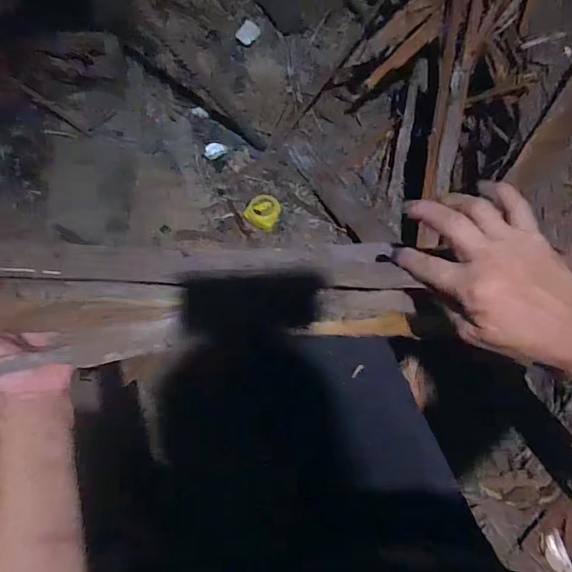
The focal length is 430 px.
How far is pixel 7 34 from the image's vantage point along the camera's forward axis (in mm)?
940

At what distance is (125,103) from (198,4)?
415mm

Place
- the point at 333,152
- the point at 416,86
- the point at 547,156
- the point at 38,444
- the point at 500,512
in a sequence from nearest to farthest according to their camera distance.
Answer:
the point at 38,444 → the point at 547,156 → the point at 500,512 → the point at 416,86 → the point at 333,152

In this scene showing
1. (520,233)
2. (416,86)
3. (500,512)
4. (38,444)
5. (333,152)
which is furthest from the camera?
(333,152)

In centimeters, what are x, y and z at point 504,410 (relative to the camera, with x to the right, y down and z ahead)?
(41.2, 23.4, 81.3)

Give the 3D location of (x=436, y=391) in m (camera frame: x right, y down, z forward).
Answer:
(0.279, 0.195, 0.797)

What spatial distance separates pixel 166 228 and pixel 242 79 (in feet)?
1.645

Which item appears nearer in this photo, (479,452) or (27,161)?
(479,452)

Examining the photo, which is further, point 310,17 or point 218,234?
point 310,17

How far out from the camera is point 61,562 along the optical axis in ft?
1.066

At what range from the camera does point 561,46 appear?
0.722 m

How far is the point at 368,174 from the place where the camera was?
3.158ft

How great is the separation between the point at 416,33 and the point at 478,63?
0.450 feet

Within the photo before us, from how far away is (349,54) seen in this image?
1131mm

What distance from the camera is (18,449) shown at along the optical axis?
1.121 feet

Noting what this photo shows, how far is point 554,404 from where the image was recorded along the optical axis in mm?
819

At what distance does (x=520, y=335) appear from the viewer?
0.291 m

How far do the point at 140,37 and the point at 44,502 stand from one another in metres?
1.119

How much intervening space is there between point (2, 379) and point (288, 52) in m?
1.106

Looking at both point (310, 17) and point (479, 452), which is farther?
point (310, 17)

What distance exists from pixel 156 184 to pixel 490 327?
33.03 inches

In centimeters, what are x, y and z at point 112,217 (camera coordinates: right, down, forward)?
(-37.1, -14.6, 91.0)

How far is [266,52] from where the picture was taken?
1.164 m
